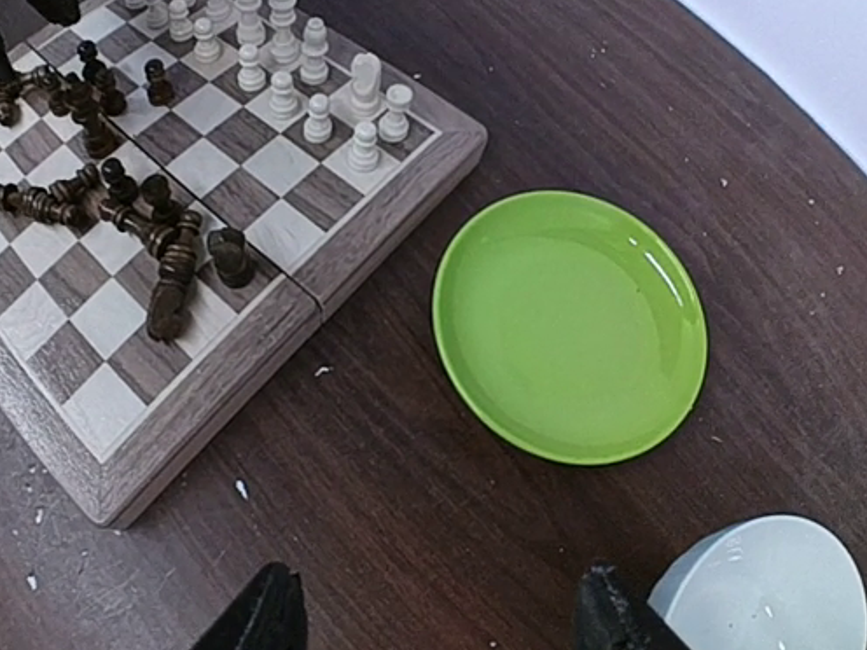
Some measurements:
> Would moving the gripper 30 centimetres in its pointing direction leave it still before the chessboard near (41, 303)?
nope
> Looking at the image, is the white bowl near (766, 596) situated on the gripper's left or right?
It's right for the white bowl near (766, 596).
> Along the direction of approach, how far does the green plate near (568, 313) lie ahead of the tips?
It's 21.0 centimetres.
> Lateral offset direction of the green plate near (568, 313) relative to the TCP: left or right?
My answer: right.
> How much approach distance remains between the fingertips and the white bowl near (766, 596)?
7.7 centimetres from the fingertips.
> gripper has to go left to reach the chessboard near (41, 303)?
yep
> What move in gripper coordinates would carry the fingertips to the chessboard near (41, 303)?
In the end effector's own frame, reaching the chessboard near (41, 303) takes a move of 19.0 centimetres to the left, 2.5 centimetres down and 15.6 centimetres forward.
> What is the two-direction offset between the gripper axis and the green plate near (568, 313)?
Move the gripper 7.2 centimetres to the right and 5.6 centimetres down.
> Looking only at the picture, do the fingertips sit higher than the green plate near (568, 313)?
Nope.
